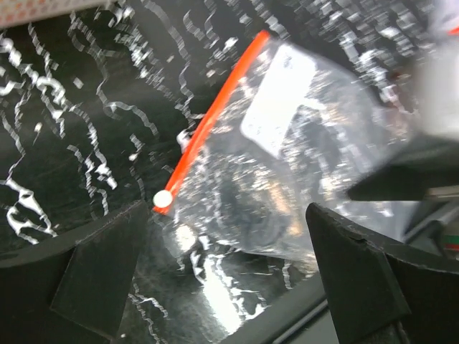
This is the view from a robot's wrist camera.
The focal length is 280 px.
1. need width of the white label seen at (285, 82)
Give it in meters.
About 0.054 m.
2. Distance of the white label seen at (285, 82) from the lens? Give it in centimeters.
Maybe 36.2 cm.
